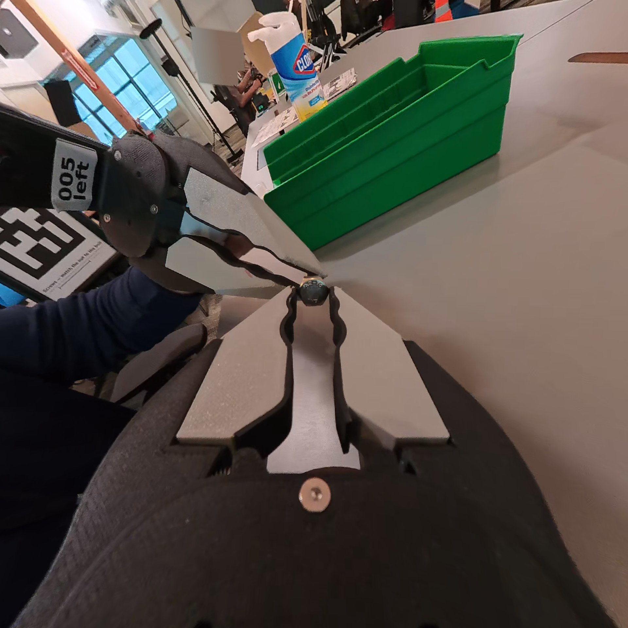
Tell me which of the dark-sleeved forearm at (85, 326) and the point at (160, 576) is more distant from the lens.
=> dark-sleeved forearm at (85, 326)
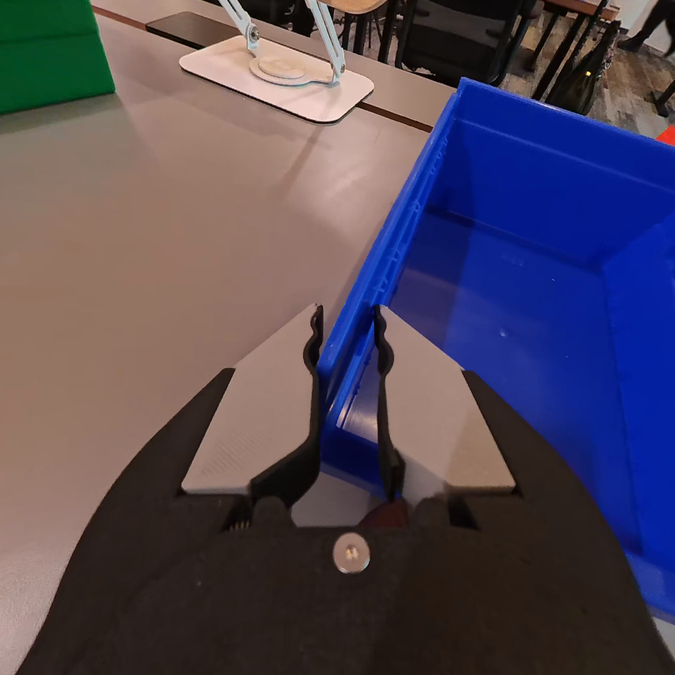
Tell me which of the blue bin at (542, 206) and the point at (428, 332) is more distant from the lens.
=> blue bin at (542, 206)
